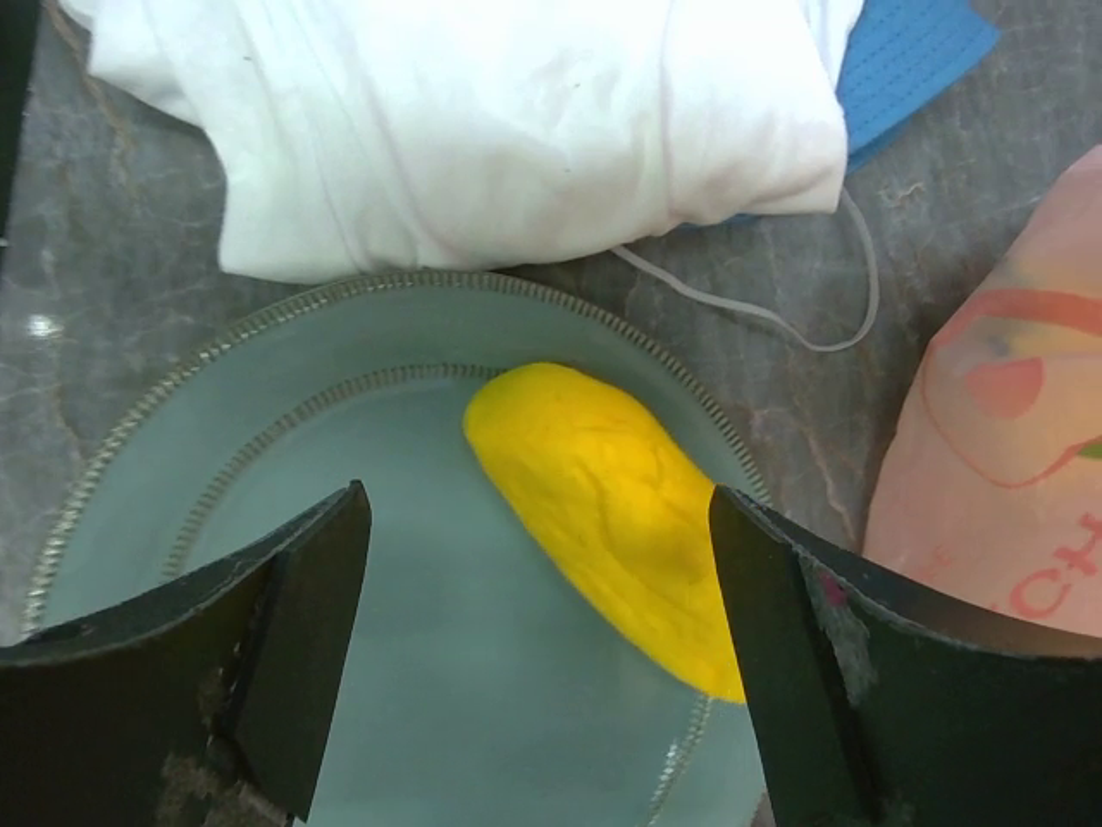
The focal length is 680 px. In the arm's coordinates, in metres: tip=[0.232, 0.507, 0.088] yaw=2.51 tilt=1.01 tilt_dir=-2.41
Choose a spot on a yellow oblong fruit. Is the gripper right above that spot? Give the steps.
Yellow oblong fruit: pixel (603, 500)
Going straight down, the gripper lands at: (477, 504)
Offset right in the picture ≈ 0.022 m
Offset up in the picture ≈ 0.002 m
Picture right, in the arm's axes = (cos(yaw), sin(yaw)) = (cos(2.51), sin(2.51)) = (-0.807, 0.590)
Picture up, in the arm's axes = (-sin(yaw), cos(yaw)) = (-0.590, -0.807)
Move = offset right * picture right + offset up * picture up = 0.022 * (-0.807, 0.590) + 0.002 * (-0.590, -0.807) = (-0.019, 0.011) m
Target = tip + move = (0.232, 0.507) + (-0.019, 0.011) = (0.213, 0.518) m
Length of the move = sqrt((-0.019)^2 + 0.011^2) = 0.022 m
Lined up (within 0.02 m)? 0.022 >= 0.02, so no
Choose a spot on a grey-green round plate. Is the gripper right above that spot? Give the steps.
Grey-green round plate: pixel (209, 448)
Going straight down, the gripper lands at: (477, 504)
Offset right in the picture ≈ -0.075 m
Offset up in the picture ≈ 0.016 m
Picture right, in the arm's axes = (cos(yaw), sin(yaw)) = (cos(2.51), sin(2.51)) = (-0.807, 0.590)
Picture up, in the arm's axes = (-sin(yaw), cos(yaw)) = (-0.590, -0.807)
Move = offset right * picture right + offset up * picture up = -0.075 * (-0.807, 0.590) + 0.016 * (-0.590, -0.807) = (0.051, -0.057) m
Target = tip + move = (0.232, 0.507) + (0.051, -0.057) = (0.283, 0.450) m
Length of the move = sqrt(0.051^2 + (-0.057)^2) = 0.076 m
Lined up (within 0.02 m)? 0.076 >= 0.02, so no
